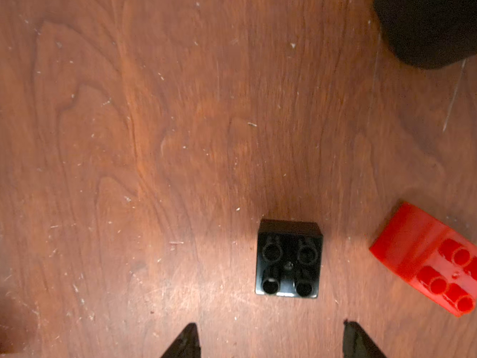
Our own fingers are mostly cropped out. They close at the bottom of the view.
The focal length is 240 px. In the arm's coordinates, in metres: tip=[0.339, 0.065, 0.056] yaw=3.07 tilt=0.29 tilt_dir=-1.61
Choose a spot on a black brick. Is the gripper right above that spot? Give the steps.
Black brick: at (288, 262)
Where the gripper would land: (276, 297)
Gap right in the image ≈ 0.007 m
Gap up in the image ≈ 0.018 m
Image right, in the arm's axes = (cos(yaw), sin(yaw)) = (cos(3.07), sin(3.07)) = (-0.997, 0.072)
Image up, in the arm's axes = (-sin(yaw), cos(yaw)) = (-0.072, -0.997)
Move = gap right · image right + gap up · image up = 0.007 · (-0.997, 0.072) + 0.018 · (-0.072, -0.997) = (-0.008, -0.017) m
Target = tip + move = (0.339, 0.065) + (-0.008, -0.017) = (0.331, 0.048) m
Length of the move = √((-0.008)² + (-0.017)²) = 0.019 m
Lined up (within 0.02 m)? 0.019 < 0.02, so yes
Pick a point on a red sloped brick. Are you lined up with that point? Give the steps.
Red sloped brick: at (433, 259)
Where the gripper would land: (276, 297)
Gap right in the image ≈ 0.078 m
Gap up in the image ≈ 0.021 m
Image right, in the arm's axes = (cos(yaw), sin(yaw)) = (cos(3.07), sin(3.07)) = (-0.997, 0.072)
Image up, in the arm's axes = (-sin(yaw), cos(yaw)) = (-0.072, -0.997)
Move = gap right · image right + gap up · image up = 0.078 · (-0.997, 0.072) + 0.021 · (-0.072, -0.997) = (-0.079, -0.015) m
Target = tip + move = (0.339, 0.065) + (-0.079, -0.015) = (0.260, 0.050) m
Length of the move = √((-0.079)² + (-0.015)²) = 0.080 m
Lined up (within 0.02 m)? 0.080 ≥ 0.02, so no
